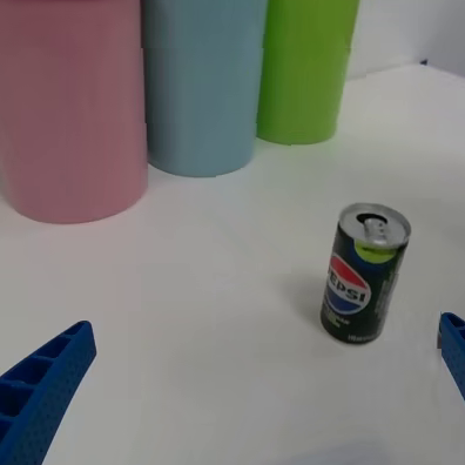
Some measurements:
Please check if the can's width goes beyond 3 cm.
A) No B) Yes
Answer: B
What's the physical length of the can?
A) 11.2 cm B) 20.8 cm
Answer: A
